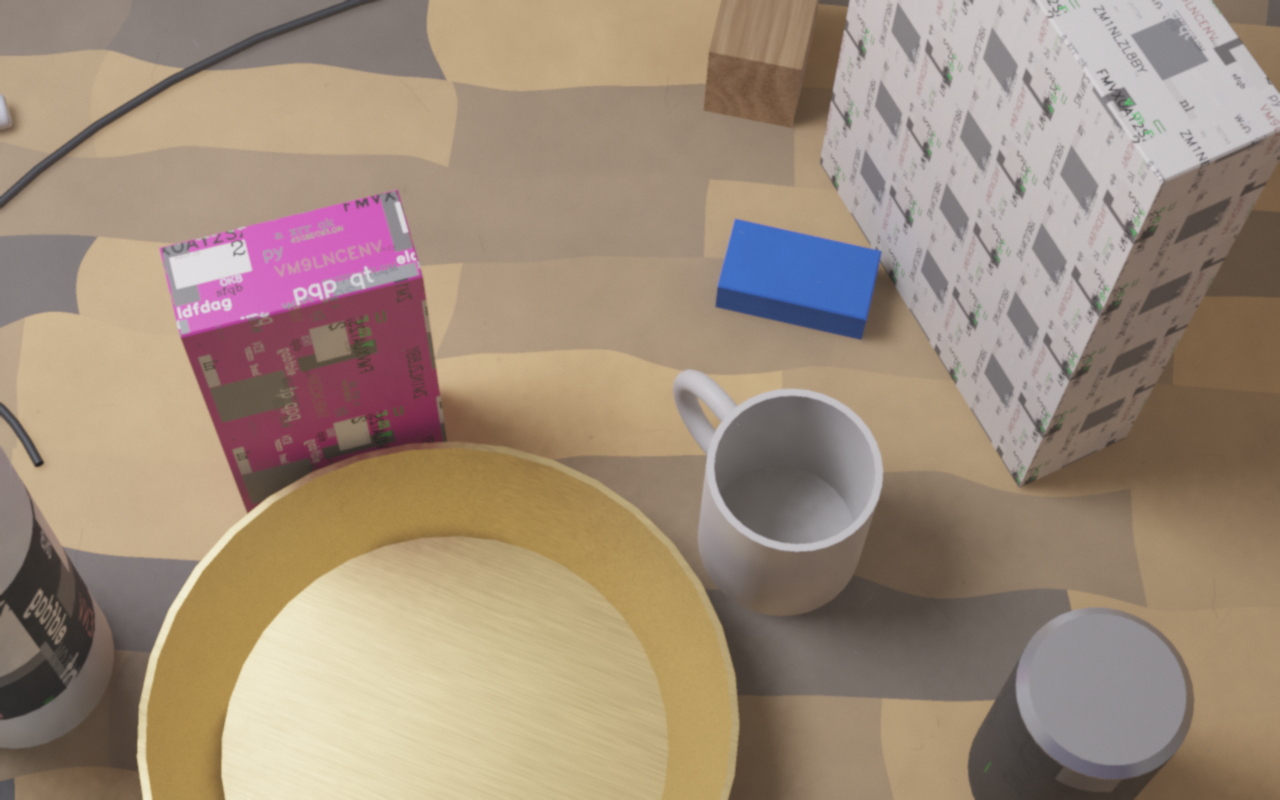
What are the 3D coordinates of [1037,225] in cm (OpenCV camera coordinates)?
(15.2, -6.7, 83.2)

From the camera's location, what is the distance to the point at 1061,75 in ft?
2.499

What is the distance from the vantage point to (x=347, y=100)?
104.5 centimetres

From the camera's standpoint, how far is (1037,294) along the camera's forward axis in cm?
85.9

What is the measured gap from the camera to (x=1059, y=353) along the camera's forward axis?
0.863m

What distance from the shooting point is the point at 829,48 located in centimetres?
106.3

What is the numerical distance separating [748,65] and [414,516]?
0.260 m

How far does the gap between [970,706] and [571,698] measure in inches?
6.67

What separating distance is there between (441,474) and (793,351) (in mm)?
176

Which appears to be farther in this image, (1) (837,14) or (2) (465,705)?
(1) (837,14)

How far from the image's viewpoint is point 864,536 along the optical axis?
35.51 inches

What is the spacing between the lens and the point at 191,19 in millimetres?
1062

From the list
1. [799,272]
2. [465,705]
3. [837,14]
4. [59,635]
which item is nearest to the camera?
[59,635]

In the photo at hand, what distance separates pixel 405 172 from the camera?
3.374 ft

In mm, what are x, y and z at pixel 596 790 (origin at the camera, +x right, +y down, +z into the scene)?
(-18, 162, 901)

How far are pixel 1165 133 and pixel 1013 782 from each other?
0.265 meters

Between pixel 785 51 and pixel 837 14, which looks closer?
pixel 785 51
